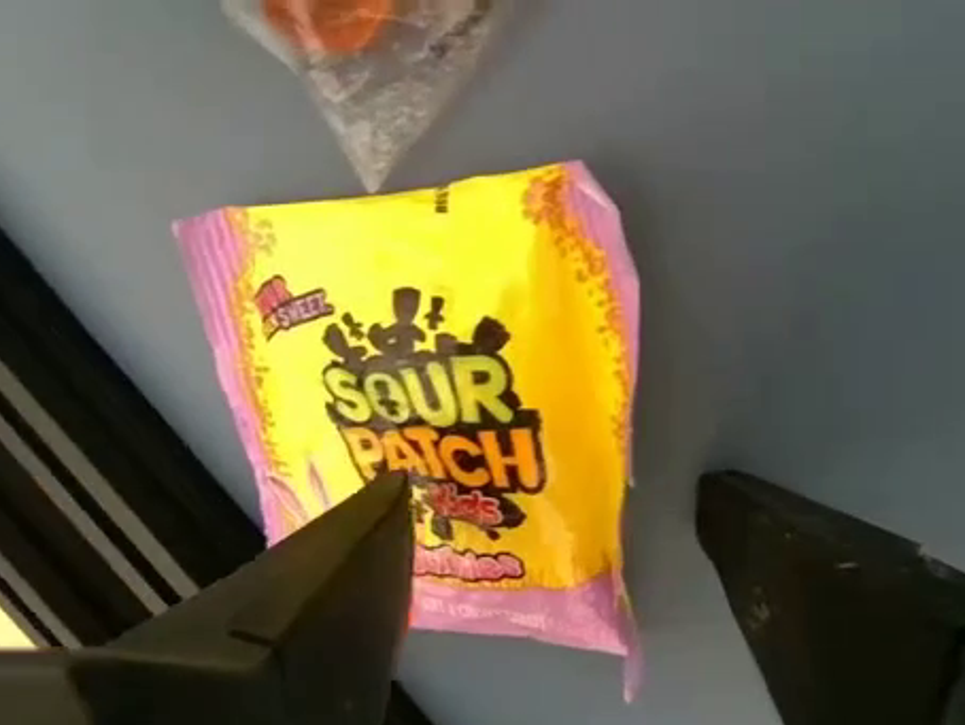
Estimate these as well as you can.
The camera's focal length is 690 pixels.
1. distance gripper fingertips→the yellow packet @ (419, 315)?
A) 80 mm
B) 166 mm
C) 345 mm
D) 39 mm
D) 39 mm
